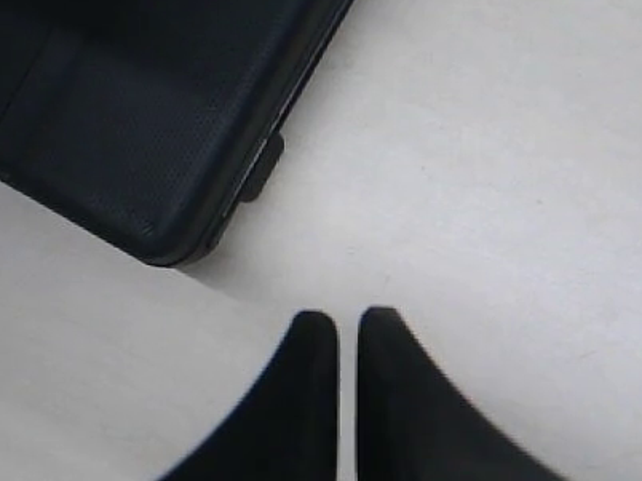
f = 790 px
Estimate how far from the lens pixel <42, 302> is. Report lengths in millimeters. 320 mm
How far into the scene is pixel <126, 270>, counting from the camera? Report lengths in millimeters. 317 mm
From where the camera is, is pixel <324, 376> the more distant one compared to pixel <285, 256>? No
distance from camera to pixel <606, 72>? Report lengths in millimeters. 299 mm
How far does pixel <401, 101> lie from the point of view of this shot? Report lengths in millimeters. 306 mm
